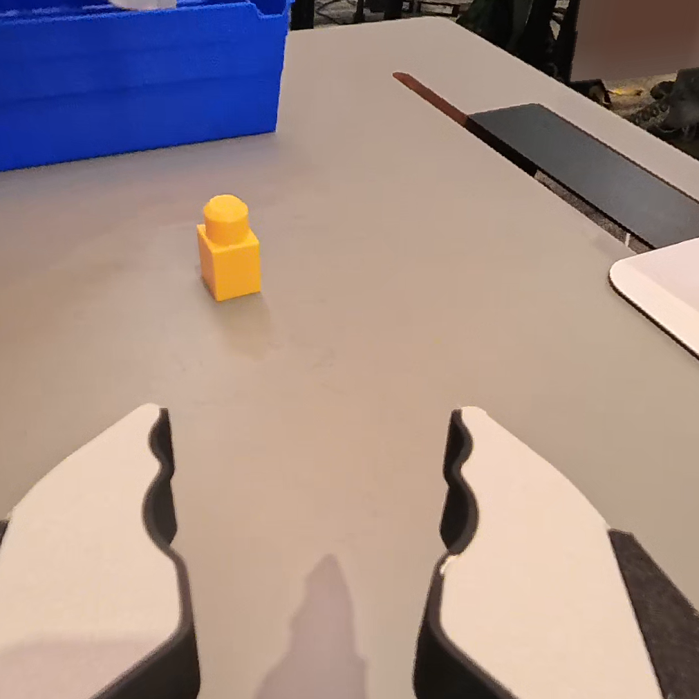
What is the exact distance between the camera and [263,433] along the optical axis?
0.300 metres

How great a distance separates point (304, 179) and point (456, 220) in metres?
0.133

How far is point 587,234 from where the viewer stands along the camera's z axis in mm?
483

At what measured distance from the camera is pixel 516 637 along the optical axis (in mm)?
68

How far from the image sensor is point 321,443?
299 mm

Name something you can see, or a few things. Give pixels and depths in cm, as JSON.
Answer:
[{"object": "black panel", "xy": [598, 173], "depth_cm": 56.3}, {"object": "bin", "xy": [95, 86], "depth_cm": 45.9}, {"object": "grey table", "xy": [404, 359], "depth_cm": 35.4}]

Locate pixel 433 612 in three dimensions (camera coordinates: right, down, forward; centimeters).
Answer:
(1.1, 3.6, 7.1)

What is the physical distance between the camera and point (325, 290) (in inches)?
15.63

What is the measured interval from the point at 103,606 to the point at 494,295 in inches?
14.74

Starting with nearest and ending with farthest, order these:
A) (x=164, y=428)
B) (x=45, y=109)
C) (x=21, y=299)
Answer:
(x=164, y=428), (x=21, y=299), (x=45, y=109)

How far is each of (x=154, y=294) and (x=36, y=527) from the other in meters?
0.313

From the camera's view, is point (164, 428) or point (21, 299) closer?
point (164, 428)

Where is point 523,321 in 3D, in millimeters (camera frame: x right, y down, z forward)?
(116, -14, 393)

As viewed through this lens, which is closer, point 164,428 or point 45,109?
point 164,428

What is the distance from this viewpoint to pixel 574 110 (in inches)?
26.10

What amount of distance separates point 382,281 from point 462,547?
32.8 centimetres

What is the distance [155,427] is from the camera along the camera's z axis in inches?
4.36

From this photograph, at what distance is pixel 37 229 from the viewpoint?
417mm
